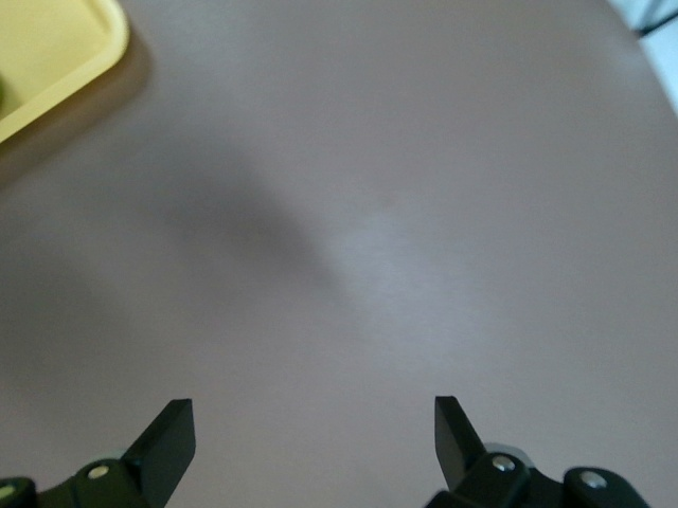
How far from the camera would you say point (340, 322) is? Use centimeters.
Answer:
I'd estimate 39.3 cm.
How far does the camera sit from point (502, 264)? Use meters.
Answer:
Point (502, 264) sits about 0.397 m away.
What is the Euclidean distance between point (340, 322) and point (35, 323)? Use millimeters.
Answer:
Around 284 mm, point to point.
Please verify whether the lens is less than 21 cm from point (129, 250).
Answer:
No.
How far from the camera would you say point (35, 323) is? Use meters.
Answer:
Close to 0.378 m.
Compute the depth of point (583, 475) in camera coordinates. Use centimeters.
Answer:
About 9.7 cm.
